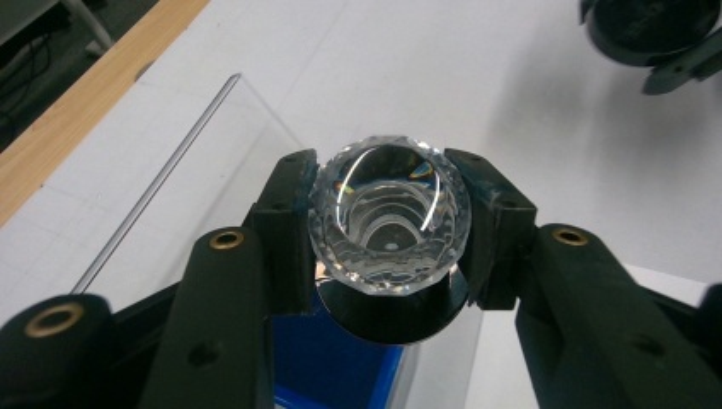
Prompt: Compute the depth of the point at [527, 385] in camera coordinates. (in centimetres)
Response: 18.5 centimetres

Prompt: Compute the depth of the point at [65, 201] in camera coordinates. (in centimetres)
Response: 27.9 centimetres

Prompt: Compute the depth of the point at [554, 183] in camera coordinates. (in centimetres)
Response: 23.8 centimetres

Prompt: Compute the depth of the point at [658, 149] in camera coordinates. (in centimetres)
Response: 24.2 centimetres

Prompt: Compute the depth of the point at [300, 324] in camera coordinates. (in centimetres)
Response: 19.9 centimetres

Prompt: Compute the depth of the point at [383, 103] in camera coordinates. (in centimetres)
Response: 29.0 centimetres

